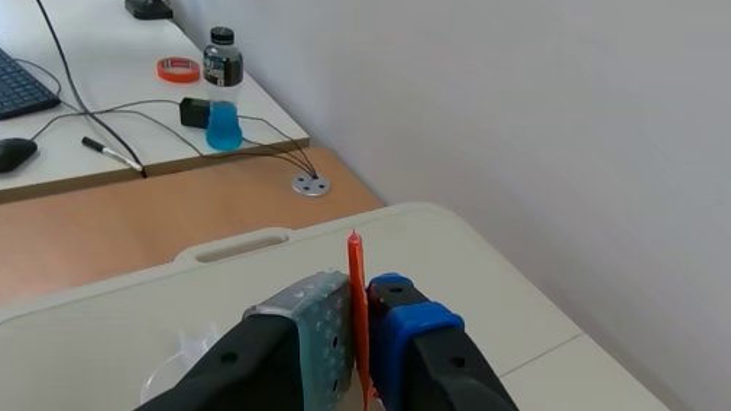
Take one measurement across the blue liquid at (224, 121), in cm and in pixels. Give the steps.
Actual size ~ 8.9 cm
Edge pixels: (224, 102), (224, 149)
Size in the image = 149 - 102 = 47 px
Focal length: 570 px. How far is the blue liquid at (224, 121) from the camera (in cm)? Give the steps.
Depth = focal length * actual size / size in the image = 570 * 8.9 / 47 = 107.9 cm
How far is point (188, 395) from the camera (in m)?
0.08
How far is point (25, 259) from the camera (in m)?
0.81
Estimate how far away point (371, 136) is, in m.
1.05
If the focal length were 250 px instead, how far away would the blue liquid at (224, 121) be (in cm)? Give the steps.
Depth = focal length * actual size / size in the image = 250 * 8.9 / 47 = 47.3 cm
